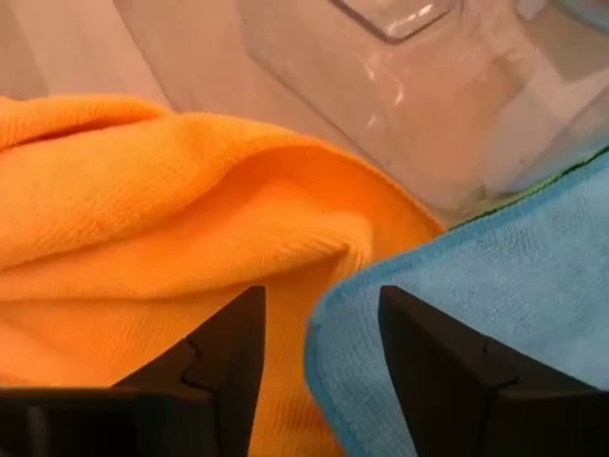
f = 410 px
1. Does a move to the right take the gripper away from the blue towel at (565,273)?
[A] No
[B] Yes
A
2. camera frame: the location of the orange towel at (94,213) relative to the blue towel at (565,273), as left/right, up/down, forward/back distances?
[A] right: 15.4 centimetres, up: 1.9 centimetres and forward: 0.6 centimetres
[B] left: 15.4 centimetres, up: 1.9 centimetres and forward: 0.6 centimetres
B
